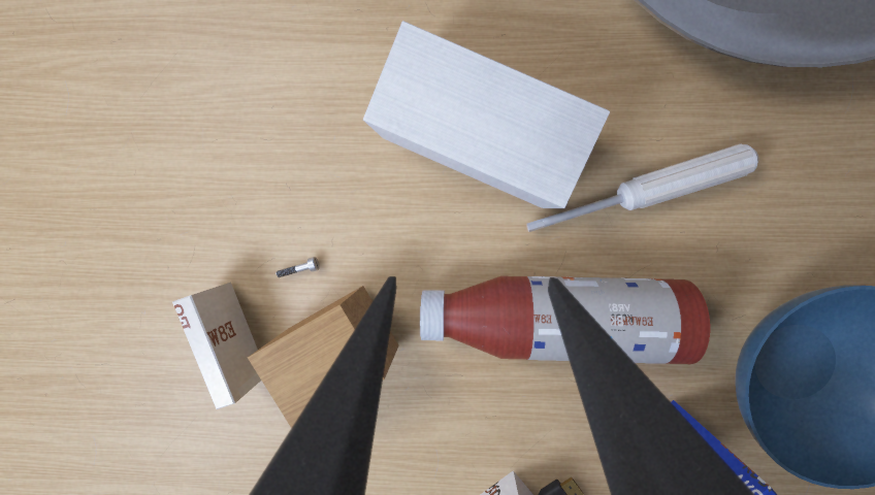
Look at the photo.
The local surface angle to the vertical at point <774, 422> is 49 deg.
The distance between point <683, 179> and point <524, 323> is 12.7 centimetres.
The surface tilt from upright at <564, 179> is 90 deg.
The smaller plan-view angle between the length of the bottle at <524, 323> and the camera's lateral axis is 1 deg.
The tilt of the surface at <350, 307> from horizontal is 90 deg.
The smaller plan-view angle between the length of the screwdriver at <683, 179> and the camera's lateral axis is 18 deg.
